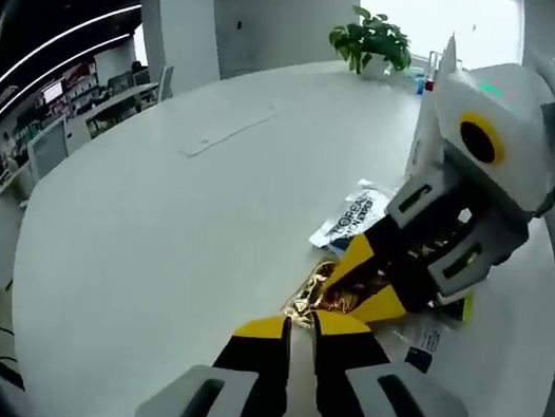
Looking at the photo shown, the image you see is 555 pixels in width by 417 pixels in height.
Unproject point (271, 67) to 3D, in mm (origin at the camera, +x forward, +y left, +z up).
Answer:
(2584, 118, 1892)

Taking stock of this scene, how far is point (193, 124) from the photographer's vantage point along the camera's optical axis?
0.460 m

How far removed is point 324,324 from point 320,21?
2.818 metres

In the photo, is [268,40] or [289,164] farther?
[268,40]

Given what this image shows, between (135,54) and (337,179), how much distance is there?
5.576 meters

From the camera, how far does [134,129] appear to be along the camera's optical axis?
529 mm

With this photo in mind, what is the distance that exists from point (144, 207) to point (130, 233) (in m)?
0.044

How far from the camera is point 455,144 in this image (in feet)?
0.290

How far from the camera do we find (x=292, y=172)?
0.278 metres

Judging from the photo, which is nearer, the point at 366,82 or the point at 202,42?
the point at 366,82

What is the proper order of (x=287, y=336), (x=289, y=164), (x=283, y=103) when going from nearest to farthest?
(x=287, y=336), (x=289, y=164), (x=283, y=103)

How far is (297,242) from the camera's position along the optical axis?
0.197 meters

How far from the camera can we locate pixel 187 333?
14.0cm

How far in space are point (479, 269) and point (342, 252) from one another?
11.2 cm

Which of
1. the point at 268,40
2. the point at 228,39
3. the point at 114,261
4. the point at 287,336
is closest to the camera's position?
the point at 287,336

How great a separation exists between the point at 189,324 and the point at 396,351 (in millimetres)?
152

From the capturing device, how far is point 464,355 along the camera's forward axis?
9.5 cm

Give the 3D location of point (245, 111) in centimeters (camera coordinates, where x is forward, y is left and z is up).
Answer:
(48.4, 7.8, 22.4)

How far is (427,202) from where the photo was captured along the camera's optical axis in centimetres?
11.6

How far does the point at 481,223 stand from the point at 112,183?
1.536ft

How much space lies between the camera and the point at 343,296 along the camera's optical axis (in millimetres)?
152

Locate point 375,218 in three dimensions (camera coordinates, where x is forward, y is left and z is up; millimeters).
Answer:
(202, -94, -9)

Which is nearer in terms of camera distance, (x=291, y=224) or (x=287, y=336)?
(x=287, y=336)
